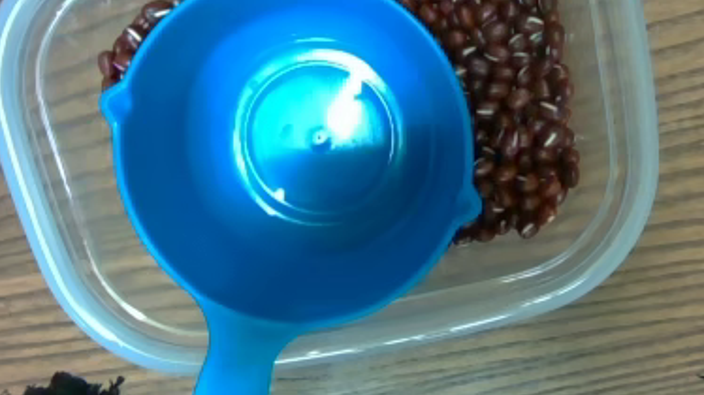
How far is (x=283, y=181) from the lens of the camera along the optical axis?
0.187 meters

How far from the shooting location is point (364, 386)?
0.245 metres

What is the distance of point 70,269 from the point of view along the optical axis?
0.163 m

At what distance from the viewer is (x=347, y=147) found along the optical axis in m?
0.183

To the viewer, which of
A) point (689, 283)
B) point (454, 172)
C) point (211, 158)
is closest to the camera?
point (454, 172)

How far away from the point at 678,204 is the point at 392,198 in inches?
4.61

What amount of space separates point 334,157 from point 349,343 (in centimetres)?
5.5

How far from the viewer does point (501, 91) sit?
0.171m

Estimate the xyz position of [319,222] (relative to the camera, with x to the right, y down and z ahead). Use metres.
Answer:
(-0.009, 0.008, 0.185)

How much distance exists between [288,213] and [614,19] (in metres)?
0.105

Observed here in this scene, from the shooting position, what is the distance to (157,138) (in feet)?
0.529

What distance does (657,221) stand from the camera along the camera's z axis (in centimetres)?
21.9

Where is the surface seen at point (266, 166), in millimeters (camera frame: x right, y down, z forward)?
(-25, -9, 186)

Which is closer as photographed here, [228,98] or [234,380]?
[234,380]

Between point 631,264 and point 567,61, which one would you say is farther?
point 631,264

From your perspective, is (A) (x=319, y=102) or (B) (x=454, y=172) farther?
(A) (x=319, y=102)

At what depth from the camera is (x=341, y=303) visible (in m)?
0.156

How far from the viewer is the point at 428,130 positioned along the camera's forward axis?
16.0 centimetres

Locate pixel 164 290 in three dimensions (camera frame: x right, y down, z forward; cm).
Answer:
(-7.1, 3.6, 24.2)

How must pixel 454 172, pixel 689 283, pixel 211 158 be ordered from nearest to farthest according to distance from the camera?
pixel 454 172
pixel 211 158
pixel 689 283

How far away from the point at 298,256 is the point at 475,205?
0.183ft

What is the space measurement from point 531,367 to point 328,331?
0.112 m

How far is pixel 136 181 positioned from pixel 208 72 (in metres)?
0.038
